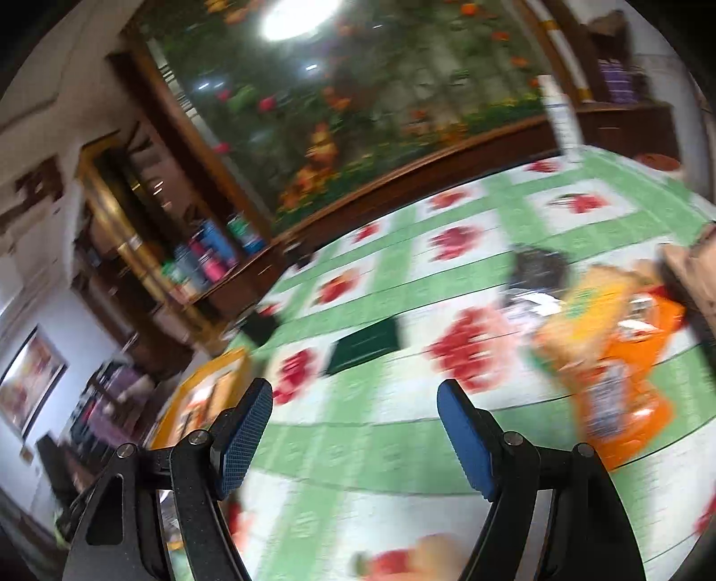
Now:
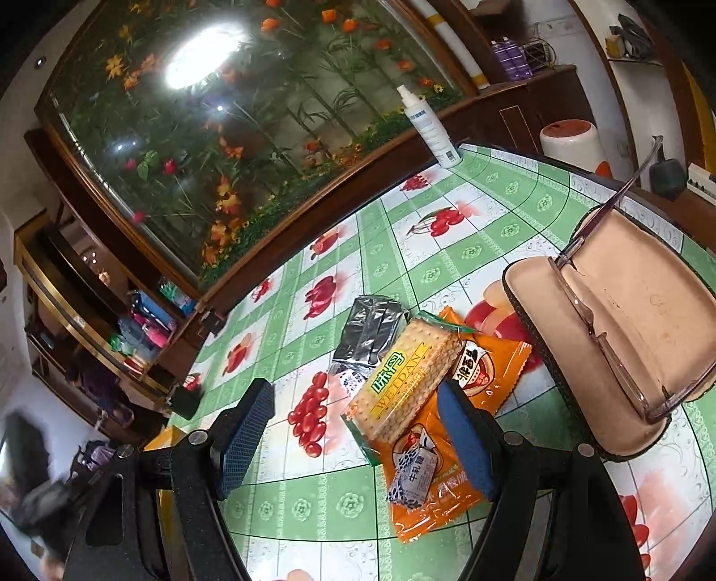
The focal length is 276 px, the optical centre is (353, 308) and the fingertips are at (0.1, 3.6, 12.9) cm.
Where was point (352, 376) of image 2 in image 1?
[523, 311]
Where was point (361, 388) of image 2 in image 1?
[547, 319]
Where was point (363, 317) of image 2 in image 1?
[538, 256]
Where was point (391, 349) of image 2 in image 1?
[572, 290]
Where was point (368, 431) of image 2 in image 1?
[567, 357]
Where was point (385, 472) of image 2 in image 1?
[578, 403]
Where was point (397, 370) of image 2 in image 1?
[592, 302]
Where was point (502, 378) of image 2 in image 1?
[663, 331]
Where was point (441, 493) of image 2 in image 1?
[635, 422]
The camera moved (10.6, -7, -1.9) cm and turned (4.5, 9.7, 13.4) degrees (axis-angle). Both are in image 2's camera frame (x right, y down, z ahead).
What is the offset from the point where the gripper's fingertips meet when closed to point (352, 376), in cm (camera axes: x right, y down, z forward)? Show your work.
Match in image 1: (523, 311)
Lens distortion: too large to triangulate
Estimated depth ≈ 23.5 cm
Right of the camera ≈ -0.1 cm
Down from the camera ≈ 6.0 cm
Offset = (right, down, depth) − fingertips = (-0.1, 6.0, 23.5) − (0.1, 3.6, 12.9) = (-0.2, 2.4, 10.6) cm
Would closing now pinch that exact spot? no
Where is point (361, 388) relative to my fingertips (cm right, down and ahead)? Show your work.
Match in image 1: (547, 319)
Lens distortion: too large to triangulate
Estimated depth ≈ 20.2 cm
Right of the camera ≈ 0.6 cm
Down from the camera ≈ 6.1 cm
Offset = (right, down, depth) − fingertips = (0.6, 6.1, 20.2) − (0.1, 3.6, 12.9) = (0.5, 2.5, 7.3) cm
Would closing now pinch that exact spot? no
